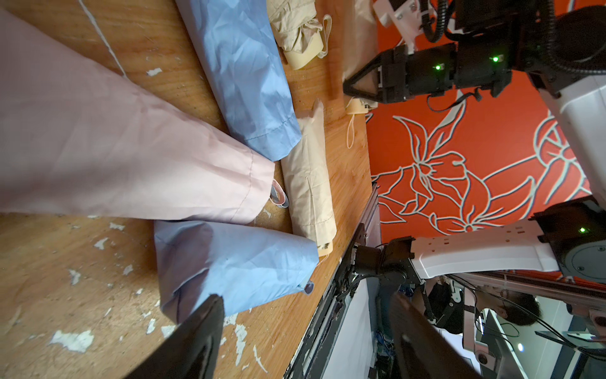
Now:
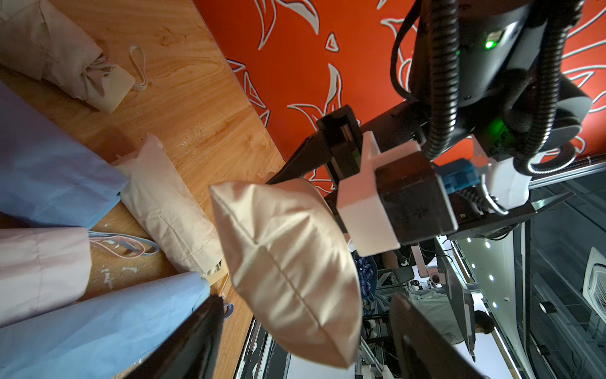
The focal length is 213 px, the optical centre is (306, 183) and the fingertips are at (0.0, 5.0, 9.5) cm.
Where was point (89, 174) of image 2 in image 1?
[288, 117]
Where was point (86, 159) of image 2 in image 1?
[288, 104]
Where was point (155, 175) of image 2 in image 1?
[317, 139]
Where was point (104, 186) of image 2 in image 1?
[293, 133]
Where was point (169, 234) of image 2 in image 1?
[306, 197]
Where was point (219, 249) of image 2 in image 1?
[333, 230]
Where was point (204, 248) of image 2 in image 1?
[326, 222]
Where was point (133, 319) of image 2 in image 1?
[283, 262]
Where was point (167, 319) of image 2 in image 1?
[296, 275]
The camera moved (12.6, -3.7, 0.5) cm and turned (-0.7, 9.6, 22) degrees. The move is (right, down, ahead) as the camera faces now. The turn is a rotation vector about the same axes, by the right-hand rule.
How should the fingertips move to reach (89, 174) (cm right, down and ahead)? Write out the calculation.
Same point in image 1: (288, 117)
Lens distortion: small
With the camera's turn undone = (288, 117) rotated by (0.7, -9.6, -22) degrees = (227, 131)
Disparity in x = 227 − 89 = 138 px
Pixels from centre = 227 − 306 = -79 px
Depth = (focal length × move right − pixels from centre × move ahead) ÷ disparity = (213 × 12.6 − (-79) × 0.5) ÷ 138 = (2683.8 − (-39.5)) ÷ 138 = 2723.3 ÷ 138 = 19.7 cm
Right of the camera = (x − centre x) × depth ÷ focal length = (89 − 306) × 19.7 ÷ 213 = -20.1 cm
Down from the camera = (y − centre y) × depth ÷ focal length = (174 − 183) × 19.7 ÷ 213 = -0.8 cm
From the fingertips = (right, down, depth) − fingertips = (-20.1, -0.8, 19.7) − (0.0, 5.0, 9.5) = (-20.1, -5.8, 10.2) cm
If I closed now, would that point be between the fingertips? no
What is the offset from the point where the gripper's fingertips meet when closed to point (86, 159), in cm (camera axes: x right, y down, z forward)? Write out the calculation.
Same point in image 1: (288, 104)
Lens distortion: small
With the camera's turn undone = (288, 104) rotated by (0.7, -9.6, -22) degrees = (221, 118)
Disparity in x = 221 − 86 = 135 px
Pixels from centre = 221 − 306 = -85 px
Depth = (focal length × move right − pixels from centre × move ahead) ÷ disparity = (213 × 12.6 − (-85) × 0.5) ÷ 135 = (2683.8 − (-42.5)) ÷ 135 = 2726.3 ÷ 135 = 20.2 cm
Right of the camera ≈ -20.9 cm
Down from the camera ≈ -2.1 cm
From the fingertips = (right, down, depth) − fingertips = (-20.9, -2.1, 20.2) − (0.0, 5.0, 9.5) = (-20.9, -7.1, 10.7) cm
If I closed now, would that point be between the fingertips? no
